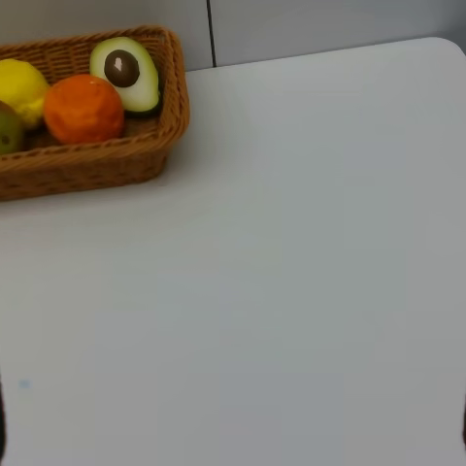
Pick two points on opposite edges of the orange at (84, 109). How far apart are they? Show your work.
Physical size ≈ 6.9 cm
Edge pixels: (44, 109), (122, 109)
Apparent size = 122 - 44 = 78 px
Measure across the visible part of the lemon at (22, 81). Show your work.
Physical size ≈ 4.4 cm
Edge pixels: (7, 103), (33, 66)
Apparent size = √((33 - 7)² + (103 - 66)²) = 45 px
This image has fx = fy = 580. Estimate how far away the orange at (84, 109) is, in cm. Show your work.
Distance from the camera = focal length · physical size / apparent size = 580 · 6.9 / 78 = 51.3 cm
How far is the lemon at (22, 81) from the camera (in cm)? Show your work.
Distance from the camera = focal length · physical size / apparent size = 580 · 4.4 / 45 = 56.7 cm
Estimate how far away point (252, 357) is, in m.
0.419
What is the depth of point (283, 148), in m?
0.567
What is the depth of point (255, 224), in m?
0.504
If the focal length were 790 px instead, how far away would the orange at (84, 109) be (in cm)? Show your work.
Distance from the camera = focal length · physical size / apparent size = 790 · 6.9 / 78 = 69.9 cm
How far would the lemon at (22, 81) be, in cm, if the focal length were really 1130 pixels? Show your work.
Distance from the camera = focal length · physical size / apparent size = 1130 · 4.4 / 45 = 110.5 cm
